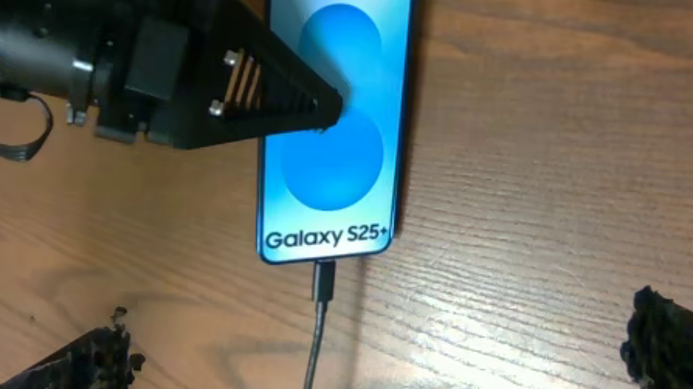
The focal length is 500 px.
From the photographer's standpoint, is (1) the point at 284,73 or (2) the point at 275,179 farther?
(2) the point at 275,179

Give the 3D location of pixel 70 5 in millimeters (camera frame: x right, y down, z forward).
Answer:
(-95, -66, 172)

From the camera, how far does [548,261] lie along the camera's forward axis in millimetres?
254

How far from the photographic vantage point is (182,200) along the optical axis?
36.6cm

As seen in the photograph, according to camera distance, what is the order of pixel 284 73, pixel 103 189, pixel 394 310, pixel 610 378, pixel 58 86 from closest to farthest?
pixel 58 86 → pixel 284 73 → pixel 610 378 → pixel 394 310 → pixel 103 189

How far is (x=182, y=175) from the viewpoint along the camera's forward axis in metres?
0.363

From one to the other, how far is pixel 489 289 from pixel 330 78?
13.9 centimetres

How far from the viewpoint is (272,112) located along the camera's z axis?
0.222 meters

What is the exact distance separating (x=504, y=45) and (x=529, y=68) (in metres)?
0.017

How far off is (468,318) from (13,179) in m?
0.423

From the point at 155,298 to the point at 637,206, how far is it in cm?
33.2

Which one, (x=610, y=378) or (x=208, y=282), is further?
(x=208, y=282)

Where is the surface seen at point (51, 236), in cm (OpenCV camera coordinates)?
(-25.7, 3.6, 44.4)

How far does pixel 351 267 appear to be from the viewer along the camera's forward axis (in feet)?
1.008

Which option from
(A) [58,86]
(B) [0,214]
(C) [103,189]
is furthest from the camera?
(B) [0,214]

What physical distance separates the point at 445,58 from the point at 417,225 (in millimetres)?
93

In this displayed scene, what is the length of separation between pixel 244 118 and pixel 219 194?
14.7 cm

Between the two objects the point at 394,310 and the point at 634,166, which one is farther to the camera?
the point at 394,310

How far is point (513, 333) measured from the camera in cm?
26.7

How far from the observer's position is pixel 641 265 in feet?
0.767

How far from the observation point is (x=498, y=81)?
0.830 feet

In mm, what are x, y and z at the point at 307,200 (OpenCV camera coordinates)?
(-20, 3, 260)

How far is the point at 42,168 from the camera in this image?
1.440 feet
